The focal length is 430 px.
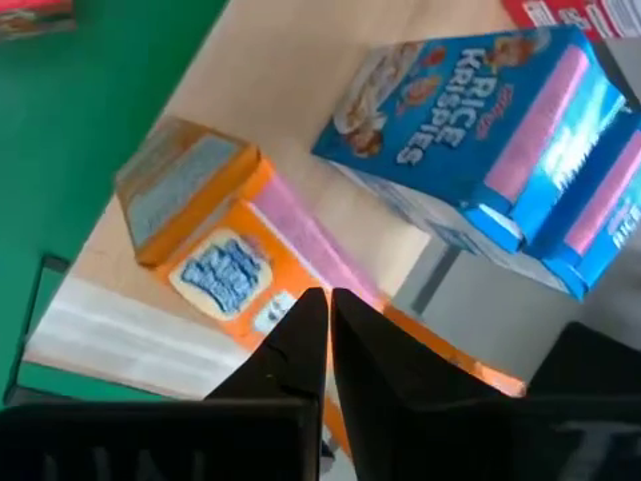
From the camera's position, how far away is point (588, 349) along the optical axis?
2163 millimetres

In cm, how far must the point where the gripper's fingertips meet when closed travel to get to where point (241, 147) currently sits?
5.2

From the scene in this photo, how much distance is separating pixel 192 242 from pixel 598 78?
0.495 ft

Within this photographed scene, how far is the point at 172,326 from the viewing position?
0.787 feet

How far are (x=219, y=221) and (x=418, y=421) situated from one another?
0.072m

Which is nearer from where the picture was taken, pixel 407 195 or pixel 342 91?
pixel 407 195

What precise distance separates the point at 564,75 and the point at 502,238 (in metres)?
0.059

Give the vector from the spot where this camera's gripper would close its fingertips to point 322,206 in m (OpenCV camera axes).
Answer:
(-0.004, -0.039, 0.154)

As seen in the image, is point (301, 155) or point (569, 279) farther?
point (301, 155)

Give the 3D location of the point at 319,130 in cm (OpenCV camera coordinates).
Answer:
(-0.1, -6.3, 24.8)

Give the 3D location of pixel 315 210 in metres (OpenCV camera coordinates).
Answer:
(-0.003, -0.018, 0.262)

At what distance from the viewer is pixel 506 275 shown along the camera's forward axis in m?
1.959

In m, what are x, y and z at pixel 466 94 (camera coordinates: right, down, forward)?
(0.058, -0.058, 0.175)

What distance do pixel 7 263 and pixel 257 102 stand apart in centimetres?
24.4

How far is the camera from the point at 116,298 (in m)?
0.220

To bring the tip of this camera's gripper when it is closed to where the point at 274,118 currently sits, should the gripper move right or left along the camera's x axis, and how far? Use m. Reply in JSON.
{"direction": "left", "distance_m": 0.030}

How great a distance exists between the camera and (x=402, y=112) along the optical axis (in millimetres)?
199

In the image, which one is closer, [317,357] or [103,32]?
[317,357]

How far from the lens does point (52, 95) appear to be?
0.987ft

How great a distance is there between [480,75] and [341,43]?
0.092 metres

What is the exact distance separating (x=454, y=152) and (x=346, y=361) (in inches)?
4.22

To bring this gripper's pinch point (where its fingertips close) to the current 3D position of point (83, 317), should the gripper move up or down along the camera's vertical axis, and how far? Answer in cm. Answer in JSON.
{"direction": "down", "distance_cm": 2.1}

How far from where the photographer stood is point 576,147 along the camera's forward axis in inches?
6.31

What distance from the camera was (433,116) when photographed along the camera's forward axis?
18.3 cm

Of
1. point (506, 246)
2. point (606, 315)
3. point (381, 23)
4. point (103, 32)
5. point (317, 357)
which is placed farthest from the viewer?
point (606, 315)

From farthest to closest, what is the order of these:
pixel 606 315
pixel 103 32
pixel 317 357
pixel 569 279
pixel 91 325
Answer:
pixel 606 315
pixel 103 32
pixel 91 325
pixel 569 279
pixel 317 357

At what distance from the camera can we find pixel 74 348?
0.217m
